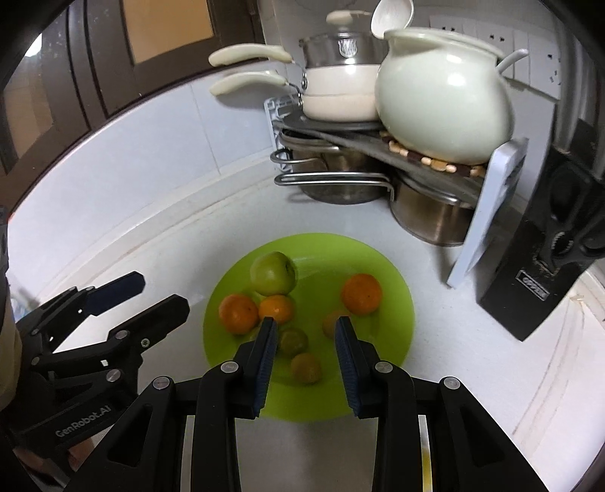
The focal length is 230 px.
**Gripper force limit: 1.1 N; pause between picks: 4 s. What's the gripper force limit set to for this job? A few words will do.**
1.1 N

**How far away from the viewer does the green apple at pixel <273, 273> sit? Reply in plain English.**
The camera is 23.5 cm from the green apple at pixel <273, 273>.

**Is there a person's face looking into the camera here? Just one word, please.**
No

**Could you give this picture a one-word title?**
Kitchen

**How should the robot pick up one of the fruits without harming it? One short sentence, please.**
Close the fingers gently around its sides and lift it slowly so it doesn't bruise.

